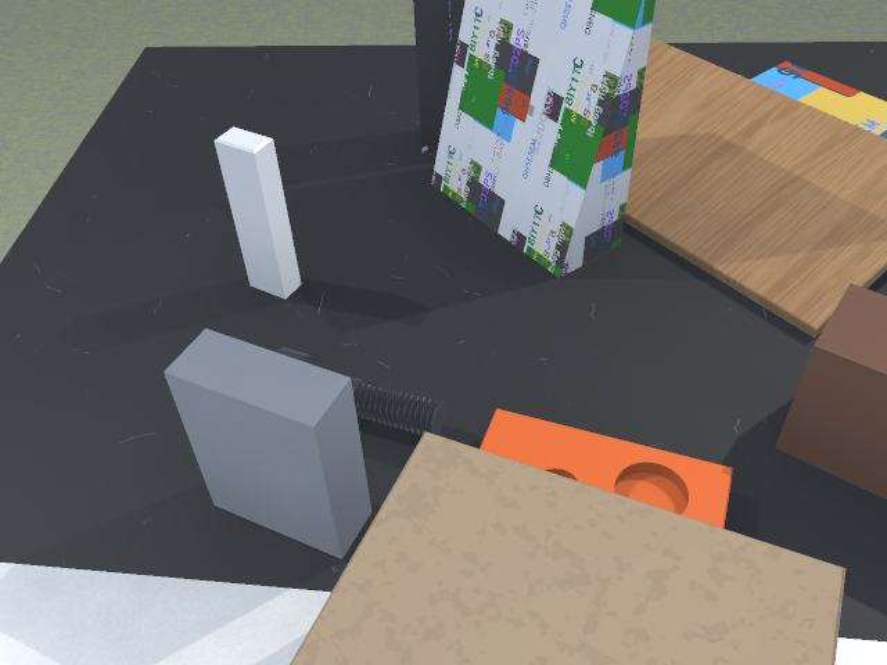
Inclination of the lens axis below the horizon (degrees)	44 degrees
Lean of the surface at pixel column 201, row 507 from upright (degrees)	90 degrees
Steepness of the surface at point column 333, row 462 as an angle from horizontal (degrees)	90 degrees
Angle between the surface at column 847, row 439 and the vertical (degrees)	0 degrees
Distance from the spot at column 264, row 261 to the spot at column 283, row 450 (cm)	12 centimetres
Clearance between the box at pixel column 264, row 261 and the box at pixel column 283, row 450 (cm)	8 centimetres
